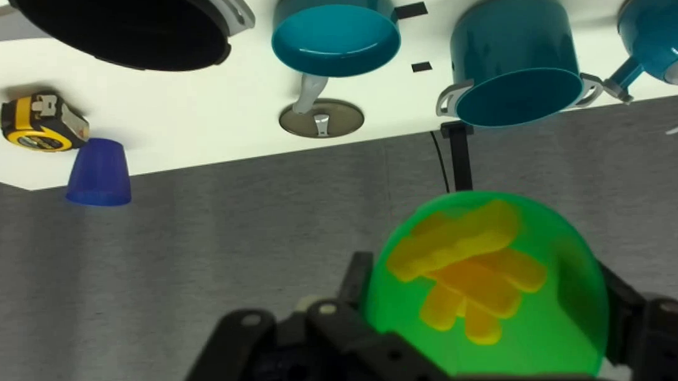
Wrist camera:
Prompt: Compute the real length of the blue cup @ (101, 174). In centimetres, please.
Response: 8.8 cm end to end.

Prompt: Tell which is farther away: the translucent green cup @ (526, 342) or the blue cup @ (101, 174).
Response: The blue cup is deeper.

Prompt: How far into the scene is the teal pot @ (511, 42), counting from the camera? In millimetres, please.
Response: Around 374 mm.

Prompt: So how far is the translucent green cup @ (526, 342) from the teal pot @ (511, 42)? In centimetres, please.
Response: About 29.4 cm apart.

